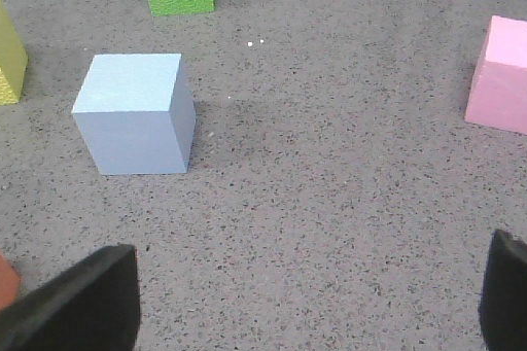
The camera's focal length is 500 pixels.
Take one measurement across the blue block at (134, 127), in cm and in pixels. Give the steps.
Real size ~ 8.3 cm
Endpoints: (133, 55), (135, 173)
Size in the image = sqrt((135 - 133)**2 + (173 - 55)**2) = 118 px
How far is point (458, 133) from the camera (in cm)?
39.0
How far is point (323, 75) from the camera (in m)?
0.44
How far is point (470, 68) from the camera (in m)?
0.44
